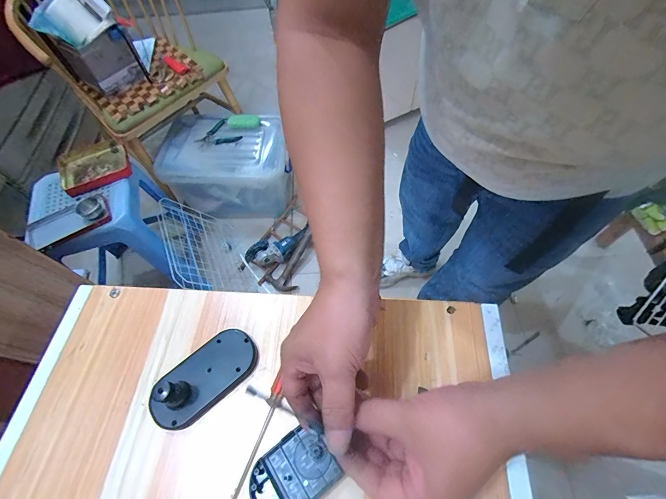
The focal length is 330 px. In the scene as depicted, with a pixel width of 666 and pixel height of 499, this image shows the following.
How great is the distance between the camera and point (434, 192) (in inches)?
28.86

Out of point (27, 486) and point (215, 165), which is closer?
point (27, 486)

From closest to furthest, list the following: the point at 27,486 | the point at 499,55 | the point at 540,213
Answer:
the point at 499,55 < the point at 27,486 < the point at 540,213

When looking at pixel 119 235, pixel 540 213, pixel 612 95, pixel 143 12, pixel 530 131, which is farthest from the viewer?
pixel 143 12

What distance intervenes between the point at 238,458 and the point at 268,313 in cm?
15.9

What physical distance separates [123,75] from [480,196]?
1.250m

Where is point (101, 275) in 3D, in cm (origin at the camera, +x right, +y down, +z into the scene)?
(-95.4, 10.7, 135.5)

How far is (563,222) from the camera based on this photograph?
1.708ft

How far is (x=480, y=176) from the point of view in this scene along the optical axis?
1.289 feet

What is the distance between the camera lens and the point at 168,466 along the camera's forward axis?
1.134ft

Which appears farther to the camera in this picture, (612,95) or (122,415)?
(122,415)

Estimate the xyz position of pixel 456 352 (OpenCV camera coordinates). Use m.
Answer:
(0.144, 0.120, 0.384)

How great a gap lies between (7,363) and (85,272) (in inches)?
34.46

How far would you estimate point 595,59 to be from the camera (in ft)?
0.630

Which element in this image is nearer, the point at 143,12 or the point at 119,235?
the point at 119,235

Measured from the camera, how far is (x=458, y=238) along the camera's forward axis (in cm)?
101.0

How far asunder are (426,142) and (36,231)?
0.989 metres

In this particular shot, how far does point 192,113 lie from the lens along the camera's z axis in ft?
4.922

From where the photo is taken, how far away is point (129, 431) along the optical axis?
36.4 centimetres

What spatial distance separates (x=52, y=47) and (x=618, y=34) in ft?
5.021

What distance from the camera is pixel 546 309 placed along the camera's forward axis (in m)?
1.147

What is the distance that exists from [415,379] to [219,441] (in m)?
0.223

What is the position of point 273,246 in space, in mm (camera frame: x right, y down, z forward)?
(-224, -13, 1245)
